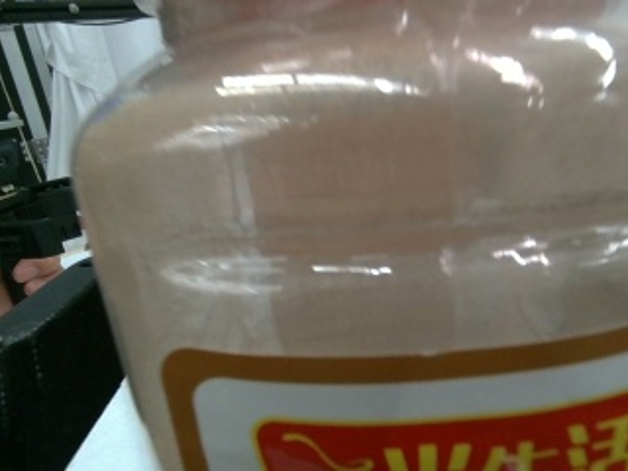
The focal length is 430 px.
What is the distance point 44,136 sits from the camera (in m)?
1.539

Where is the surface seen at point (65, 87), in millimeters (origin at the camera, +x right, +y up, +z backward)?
(-881, 526, -1498)

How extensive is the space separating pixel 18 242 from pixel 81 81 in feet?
4.965

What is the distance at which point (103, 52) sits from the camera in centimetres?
154.3

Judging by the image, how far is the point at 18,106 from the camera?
1483 millimetres

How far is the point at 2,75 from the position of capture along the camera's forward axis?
4.727ft

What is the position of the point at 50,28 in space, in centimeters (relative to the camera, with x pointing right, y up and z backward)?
(-91.7, 71.9, -146.5)

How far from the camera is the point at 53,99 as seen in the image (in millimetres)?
1515

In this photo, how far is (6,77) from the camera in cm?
144.8

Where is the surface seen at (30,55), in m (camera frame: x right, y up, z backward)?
(-0.989, 0.626, -1.470)

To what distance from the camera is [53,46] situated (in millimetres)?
1473

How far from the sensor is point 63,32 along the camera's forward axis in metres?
1.468

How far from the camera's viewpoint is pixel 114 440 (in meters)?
0.224
